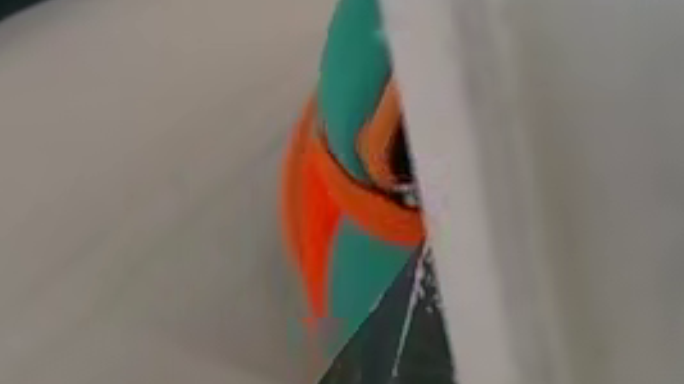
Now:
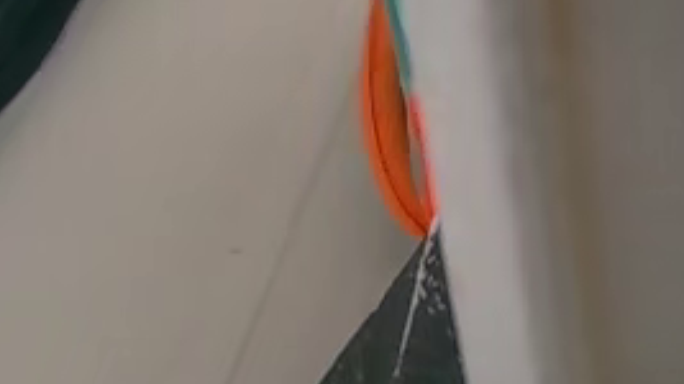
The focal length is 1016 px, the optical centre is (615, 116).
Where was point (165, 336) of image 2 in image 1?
[99, 232]
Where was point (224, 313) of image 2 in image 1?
[156, 232]
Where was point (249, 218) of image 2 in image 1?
[209, 167]
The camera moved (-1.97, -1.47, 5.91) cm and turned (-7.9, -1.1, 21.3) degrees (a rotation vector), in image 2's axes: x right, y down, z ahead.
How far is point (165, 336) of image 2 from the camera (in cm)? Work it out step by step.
Match in image 1: (99, 232)
Lens distortion: small
With the camera's turn undone = (99, 232) rotated by (7.9, 1.1, -21.3) degrees = (182, 265)
Parallax in y = 265 - 336 = -71 px
Pixels from centre = 265 - 116 = 149 px
Depth = (focal length * move down - pixels from centre * move ahead) / parallax = (1016 * (-1.47) - 149 * 5.91) / (-71) = (-1493.52 - 880.59) / (-71) = -2374.11 / (-71) = 33.4 cm
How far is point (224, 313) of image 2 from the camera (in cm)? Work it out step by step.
Match in image 1: (156, 232)
Lens distortion: small
With the camera's turn undone = (156, 232) rotated by (7.9, 1.1, -21.3) degrees = (232, 245)
Parallax in y = 245 - 313 = -68 px
Pixels from centre = 245 - 116 = 129 px
Depth = (focal length * move down - pixels from centre * move ahead) / parallax = (1016 * (-1.47) - 129 * 5.91) / (-68) = (-1493.52 - 762.39) / (-68) = -2255.91 / (-68) = 33.2 cm
